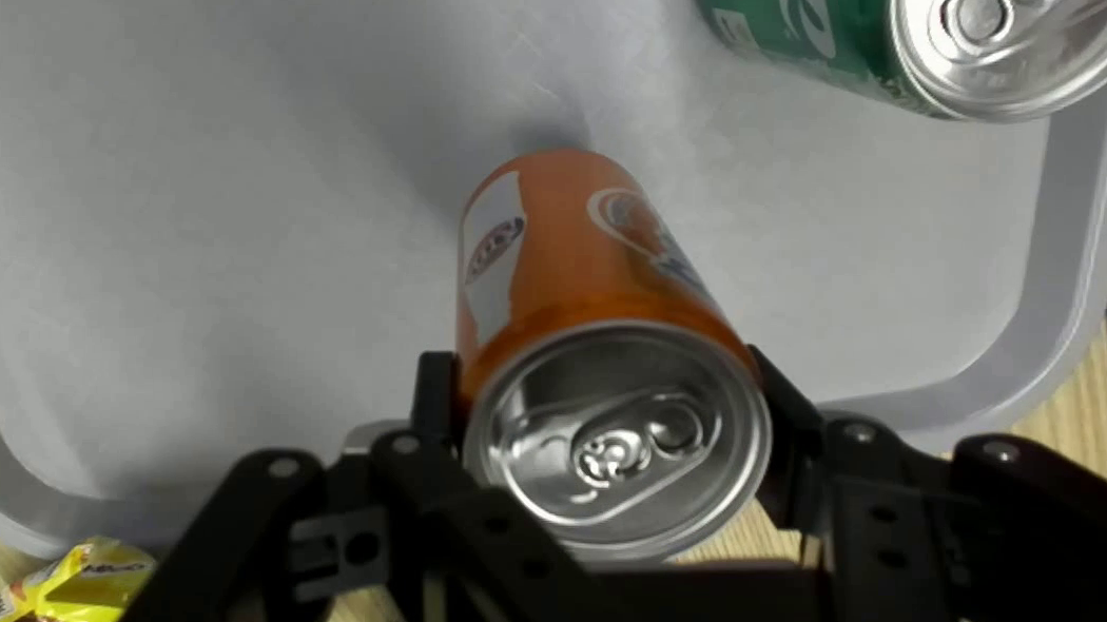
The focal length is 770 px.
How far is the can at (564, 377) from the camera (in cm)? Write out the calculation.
Actual span ~ 5.4 cm
Edges: (463, 444), (703, 286)
Span in pixels = sqrt((703 - 463)**2 + (444 - 286)**2) = 287 px
Depth = focal length * actual span / span in pixels = 770 * 5.4 / 287 = 14.5 cm
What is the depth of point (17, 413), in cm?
28.1
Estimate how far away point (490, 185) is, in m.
0.205
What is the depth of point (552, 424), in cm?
14.1
